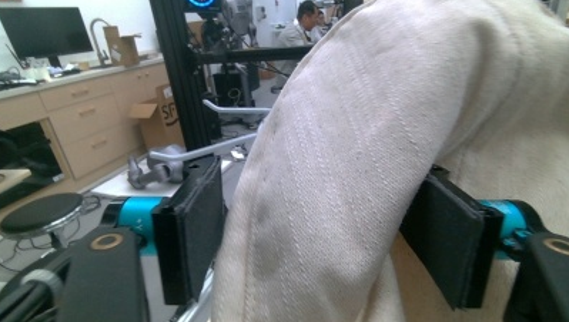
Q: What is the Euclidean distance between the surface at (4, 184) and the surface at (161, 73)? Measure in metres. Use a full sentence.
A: The segment joining the surface at (4, 184) and the surface at (161, 73) has a length of 2.17 m.
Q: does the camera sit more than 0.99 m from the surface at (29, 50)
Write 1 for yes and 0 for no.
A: 1
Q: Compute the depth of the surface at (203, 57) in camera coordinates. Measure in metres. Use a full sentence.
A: Along the camera's viewing axis, the surface at (203, 57) is 1.10 m out.
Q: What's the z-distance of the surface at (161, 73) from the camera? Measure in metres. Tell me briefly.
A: The camera depth at the surface at (161, 73) is 3.08 m.
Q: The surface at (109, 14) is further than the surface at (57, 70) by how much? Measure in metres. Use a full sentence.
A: Subtracting the depth of the surface at (57, 70) from that of the surface at (109, 14) gives 0.52 m.
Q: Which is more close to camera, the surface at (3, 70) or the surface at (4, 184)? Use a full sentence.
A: For the surface at (3, 70) versus the surface at (4, 184), closer to the camera is the surface at (4, 184).
